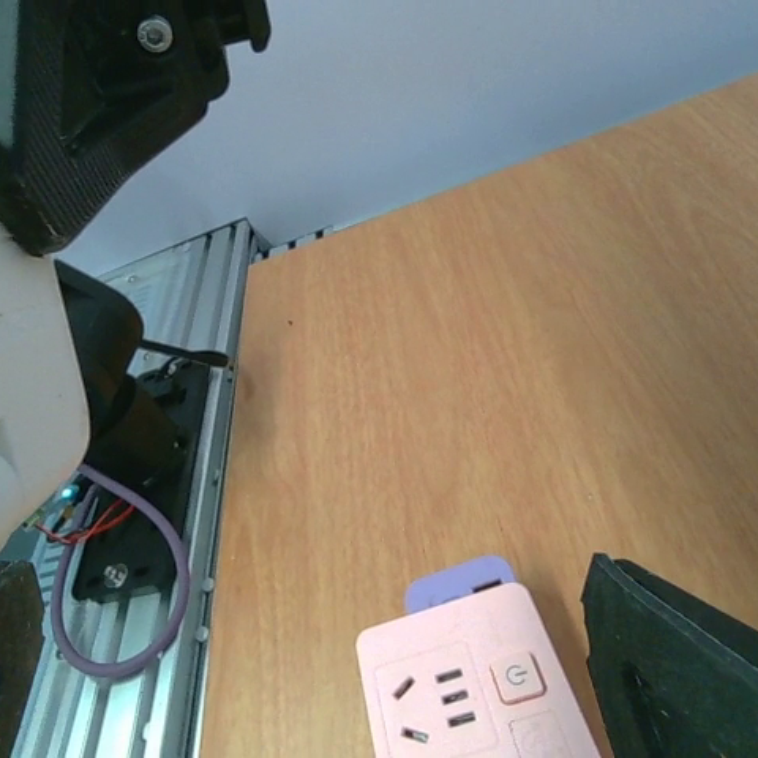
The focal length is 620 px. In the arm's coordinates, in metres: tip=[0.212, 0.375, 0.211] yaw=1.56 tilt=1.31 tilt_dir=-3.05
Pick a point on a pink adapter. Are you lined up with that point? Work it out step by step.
Pink adapter: pixel (463, 678)
Going straight down, the gripper lands: below the image
Error right in the image ~ 0.005 m
Error up in the image ~ 0.028 m
Image right, in the arm's axes = (cos(yaw), sin(yaw)) = (cos(1.56), sin(1.56)) = (0.011, 1.000)
Image up, in the arm's axes = (-sin(yaw), cos(yaw)) = (-1.000, 0.011)
Move = error right * image right + error up * image up = 0.005 * (0.011, 1.000) + 0.028 * (-1.000, 0.011) = (-0.028, 0.005) m
Target = tip + move = (0.212, 0.375) + (-0.028, 0.005) = (0.184, 0.380) m
Length of the move = sqrt((-0.028)**2 + 0.005**2) = 0.028 m
Lined up (within 0.02 m)? 0.028 >= 0.02, so no
